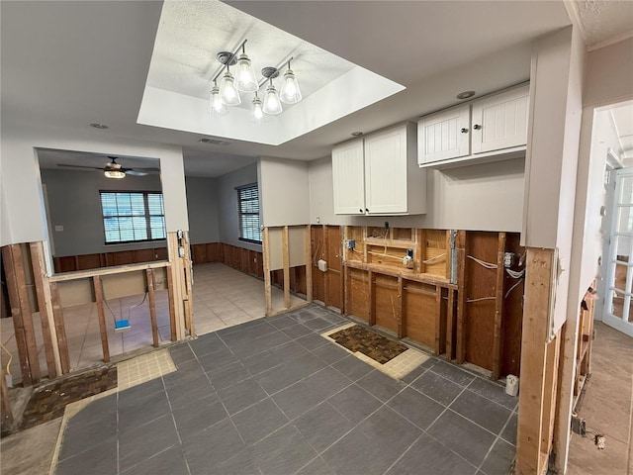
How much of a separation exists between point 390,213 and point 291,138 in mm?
1421

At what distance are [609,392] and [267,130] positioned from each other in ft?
13.7

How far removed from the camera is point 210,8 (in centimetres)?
152

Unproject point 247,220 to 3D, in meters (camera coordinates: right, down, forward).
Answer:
(-1.70, -0.43, 6.41)

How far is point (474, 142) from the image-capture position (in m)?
2.01

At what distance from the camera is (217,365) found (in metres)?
2.70

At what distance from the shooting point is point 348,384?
2346 millimetres

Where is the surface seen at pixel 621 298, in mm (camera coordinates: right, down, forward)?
(4198, 837, 3564)

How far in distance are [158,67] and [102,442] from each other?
2.86 metres

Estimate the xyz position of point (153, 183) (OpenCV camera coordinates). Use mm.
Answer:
(-4293, -1422, 6836)

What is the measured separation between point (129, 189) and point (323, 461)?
736cm

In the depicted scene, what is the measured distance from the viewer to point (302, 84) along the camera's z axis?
252 cm

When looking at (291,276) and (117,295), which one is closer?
(117,295)

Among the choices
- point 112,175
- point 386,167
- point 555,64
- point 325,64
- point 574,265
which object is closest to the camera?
point 555,64

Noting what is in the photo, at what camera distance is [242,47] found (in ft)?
6.17

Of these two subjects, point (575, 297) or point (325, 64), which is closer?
point (575, 297)

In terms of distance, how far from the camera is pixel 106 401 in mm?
2229

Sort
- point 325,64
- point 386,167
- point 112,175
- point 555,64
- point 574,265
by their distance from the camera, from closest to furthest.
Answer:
point 555,64, point 574,265, point 325,64, point 386,167, point 112,175

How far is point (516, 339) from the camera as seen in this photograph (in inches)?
90.2

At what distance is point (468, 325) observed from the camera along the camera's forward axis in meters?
2.57

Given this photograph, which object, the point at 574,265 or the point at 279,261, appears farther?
the point at 279,261

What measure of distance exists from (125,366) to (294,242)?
2623 mm

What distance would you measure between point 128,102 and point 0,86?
0.63m
